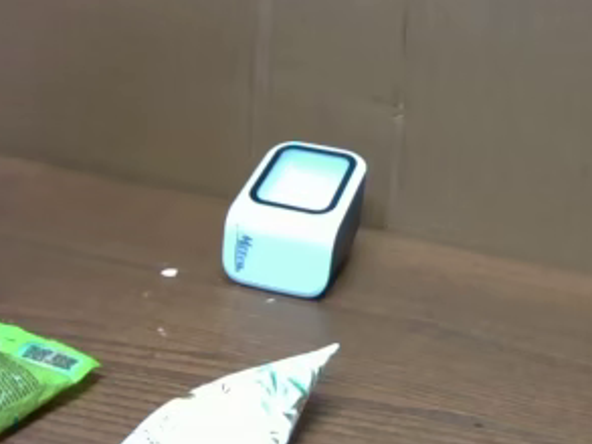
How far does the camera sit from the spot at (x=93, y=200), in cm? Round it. Maybe 70 cm.
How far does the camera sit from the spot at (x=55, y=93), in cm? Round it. Maybe 77 cm.
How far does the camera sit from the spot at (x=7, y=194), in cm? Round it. Maybe 69 cm.
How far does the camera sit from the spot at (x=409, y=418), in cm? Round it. Maybe 39 cm.
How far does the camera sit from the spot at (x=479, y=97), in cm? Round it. Maybe 59 cm.
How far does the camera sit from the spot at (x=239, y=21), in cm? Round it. Maybe 66 cm.
